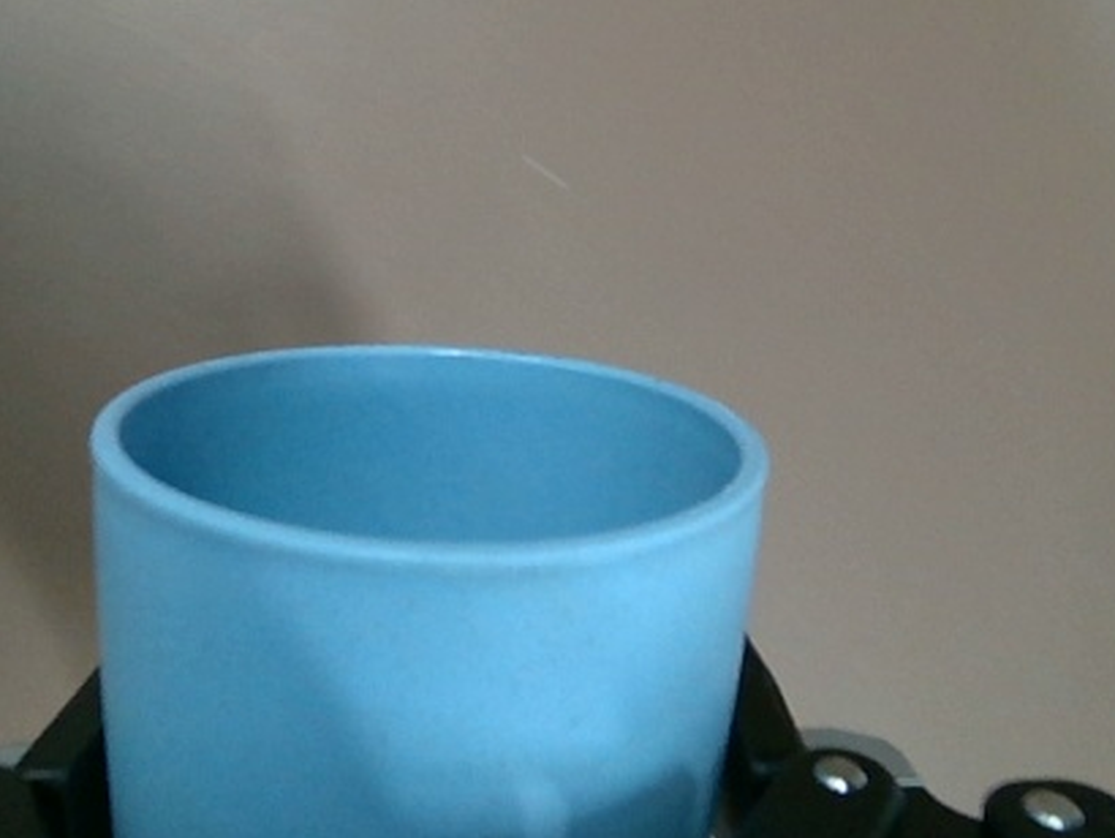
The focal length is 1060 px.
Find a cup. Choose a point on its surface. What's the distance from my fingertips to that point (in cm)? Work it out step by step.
Where the fingertips would meet: pixel (438, 670), depth ≈ 16.4 cm
Cup: pixel (425, 589), depth ≈ 9.0 cm
Ahead = object depth - fingertip depth = 9.0 - 16.4 = -7.4 cm
Right of the fingertips ≈ 0.4 cm
Down from the fingertips ≈ -3.4 cm
Total distance = √(ahead² + right² + down²) = √((-7.4)² + 0.4² + (-3.4)²) = 8.2 cm
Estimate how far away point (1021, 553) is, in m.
0.30
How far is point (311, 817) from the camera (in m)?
0.10
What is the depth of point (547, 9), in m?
0.29
